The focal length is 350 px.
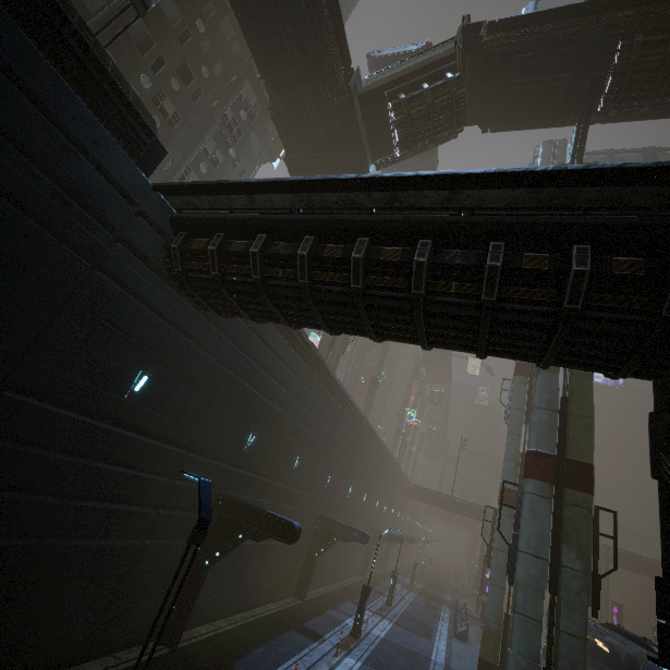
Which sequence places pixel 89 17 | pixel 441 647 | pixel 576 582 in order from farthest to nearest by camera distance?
pixel 441 647 > pixel 89 17 > pixel 576 582

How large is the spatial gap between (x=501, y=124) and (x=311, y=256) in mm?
20651

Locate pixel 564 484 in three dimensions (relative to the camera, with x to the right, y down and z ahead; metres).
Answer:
(8.47, 5.50, 12.70)

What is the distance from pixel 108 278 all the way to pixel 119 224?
1.36m

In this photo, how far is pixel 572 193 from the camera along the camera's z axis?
6.18 metres

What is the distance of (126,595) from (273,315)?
389 inches

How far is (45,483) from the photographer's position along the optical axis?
8.08 meters

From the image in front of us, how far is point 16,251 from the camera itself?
7.05 metres

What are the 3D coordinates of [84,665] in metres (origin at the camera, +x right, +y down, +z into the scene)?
(-6.92, 9.12, 9.56)

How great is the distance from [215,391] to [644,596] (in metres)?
84.4

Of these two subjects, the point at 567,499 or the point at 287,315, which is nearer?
the point at 287,315

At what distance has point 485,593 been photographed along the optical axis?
33.0 m

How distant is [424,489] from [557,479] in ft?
150

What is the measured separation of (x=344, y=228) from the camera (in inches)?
310

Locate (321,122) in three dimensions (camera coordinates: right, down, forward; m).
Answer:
(-0.81, -13.28, 21.99)

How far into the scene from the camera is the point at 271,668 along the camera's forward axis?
12738 millimetres

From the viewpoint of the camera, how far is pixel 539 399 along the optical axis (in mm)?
14405

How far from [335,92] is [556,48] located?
11.4m

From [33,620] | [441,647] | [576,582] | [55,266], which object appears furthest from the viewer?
[441,647]

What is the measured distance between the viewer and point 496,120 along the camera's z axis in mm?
21422

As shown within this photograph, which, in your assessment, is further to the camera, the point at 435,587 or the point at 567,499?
the point at 435,587

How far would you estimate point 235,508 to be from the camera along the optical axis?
13.3m
